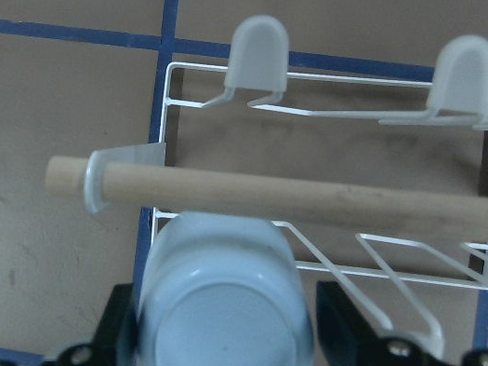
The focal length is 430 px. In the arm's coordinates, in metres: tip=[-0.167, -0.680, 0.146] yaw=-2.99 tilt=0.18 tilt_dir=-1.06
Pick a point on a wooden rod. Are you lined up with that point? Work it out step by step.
Wooden rod: at (265, 194)
Going straight down, the gripper lands at: (224, 303)
Offset right in the picture ≈ 0.013 m
Offset up in the picture ≈ 0.041 m
Picture right, in the arm's axes = (cos(yaw), sin(yaw)) = (cos(-2.99), sin(-2.99)) = (-0.989, -0.151)
Picture up, in the arm's axes = (-sin(yaw), cos(yaw)) = (0.151, -0.989)
Move = offset right · picture right + offset up · picture up = 0.013 · (-0.989, -0.151) + 0.041 · (0.151, -0.989) = (-0.007, -0.043) m
Target = tip + move = (-0.167, -0.680) + (-0.007, -0.043) = (-0.174, -0.723) m
Distance to move = √((-0.007)² + (-0.043)²) = 0.044 m
Lined up (within 0.02 m)? 0.044 ≥ 0.02, so no
